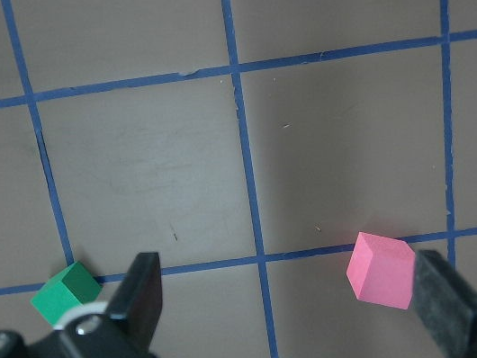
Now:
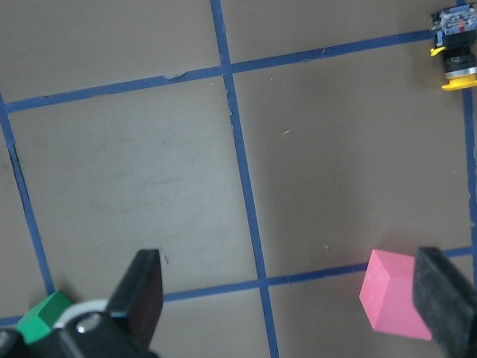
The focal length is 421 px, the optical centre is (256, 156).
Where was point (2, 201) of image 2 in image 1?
[28, 180]
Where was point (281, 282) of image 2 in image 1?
[277, 259]
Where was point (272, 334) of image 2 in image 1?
[267, 304]
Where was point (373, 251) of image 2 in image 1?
[360, 233]
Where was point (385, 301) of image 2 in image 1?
[368, 277]
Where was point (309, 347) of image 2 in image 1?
[300, 317]
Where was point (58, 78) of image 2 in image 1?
[82, 72]
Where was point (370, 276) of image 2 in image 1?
[356, 255]
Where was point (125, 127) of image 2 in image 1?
[142, 117]
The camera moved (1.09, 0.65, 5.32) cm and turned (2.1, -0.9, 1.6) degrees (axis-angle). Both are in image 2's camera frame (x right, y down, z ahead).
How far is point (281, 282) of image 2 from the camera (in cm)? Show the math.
Same point in image 1: (277, 259)
Lens distortion: small
Corrected for the turn = (277, 259) rotated by (-2.1, 0.9, -1.6) degrees = (287, 275)
Disparity in y = 275 - 282 = -7 px, too small to triangulate
Depth by eye ≈ 46.9 cm
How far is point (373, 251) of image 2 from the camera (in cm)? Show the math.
Same point in image 1: (360, 233)
Lens distortion: small
Corrected for the turn = (360, 233) rotated by (-2.1, 0.9, -1.6) degrees = (370, 246)
Disparity in y = 246 - 251 = -5 px, too small to triangulate
Depth by eye ≈ 45.7 cm
